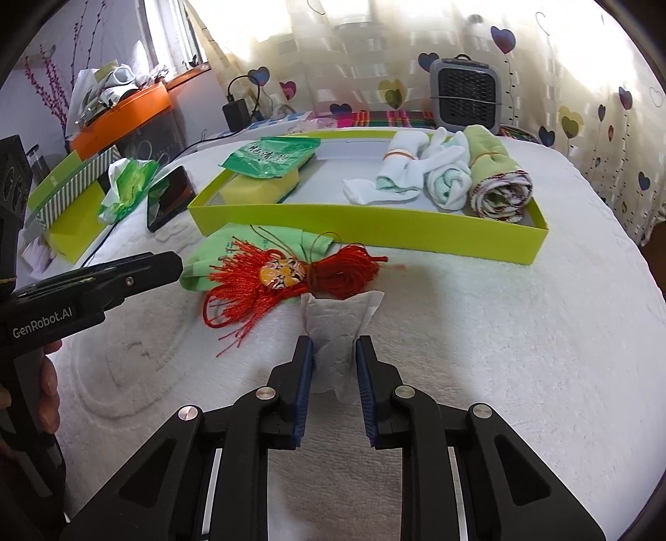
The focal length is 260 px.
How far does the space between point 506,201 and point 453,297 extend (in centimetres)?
9.2

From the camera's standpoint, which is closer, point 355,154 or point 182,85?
point 355,154

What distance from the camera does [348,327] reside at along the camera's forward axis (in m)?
0.116

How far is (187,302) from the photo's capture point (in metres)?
0.173

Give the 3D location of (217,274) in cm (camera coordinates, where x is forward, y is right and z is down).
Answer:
(15.0, -7.1, -0.3)

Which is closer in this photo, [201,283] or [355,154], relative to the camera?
[201,283]

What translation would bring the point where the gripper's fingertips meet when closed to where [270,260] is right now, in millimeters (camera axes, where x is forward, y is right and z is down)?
(23, -38, -48)

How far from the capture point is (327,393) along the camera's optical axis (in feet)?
0.384

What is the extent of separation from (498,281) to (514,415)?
85 millimetres

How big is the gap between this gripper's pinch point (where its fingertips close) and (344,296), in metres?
0.032

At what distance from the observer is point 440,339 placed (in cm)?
12.5

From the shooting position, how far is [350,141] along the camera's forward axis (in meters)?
0.255

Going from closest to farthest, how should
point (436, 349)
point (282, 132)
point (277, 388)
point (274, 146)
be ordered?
point (277, 388)
point (436, 349)
point (274, 146)
point (282, 132)

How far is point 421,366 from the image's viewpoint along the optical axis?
0.386 feet

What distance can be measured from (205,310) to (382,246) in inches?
5.06

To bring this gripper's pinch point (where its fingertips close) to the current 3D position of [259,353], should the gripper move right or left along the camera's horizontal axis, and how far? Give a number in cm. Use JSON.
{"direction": "left", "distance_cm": 4.2}

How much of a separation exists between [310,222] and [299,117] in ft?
1.237

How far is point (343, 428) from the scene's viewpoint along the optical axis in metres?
0.104

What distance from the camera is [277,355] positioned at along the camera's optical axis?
136 mm

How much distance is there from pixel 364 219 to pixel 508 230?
9.2 centimetres

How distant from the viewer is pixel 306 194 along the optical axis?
0.737ft

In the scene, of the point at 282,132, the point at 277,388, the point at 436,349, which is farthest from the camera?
the point at 282,132

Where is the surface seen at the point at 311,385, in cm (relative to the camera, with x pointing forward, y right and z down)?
(11.7, -0.9, 5.2)

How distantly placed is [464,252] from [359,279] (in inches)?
2.96

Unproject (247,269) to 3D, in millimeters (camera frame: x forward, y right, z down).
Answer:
(150, -51, -6)

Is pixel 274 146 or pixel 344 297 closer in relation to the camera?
pixel 344 297

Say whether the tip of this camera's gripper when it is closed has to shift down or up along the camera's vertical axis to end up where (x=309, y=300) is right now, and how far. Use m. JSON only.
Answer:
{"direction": "up", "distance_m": 0.025}
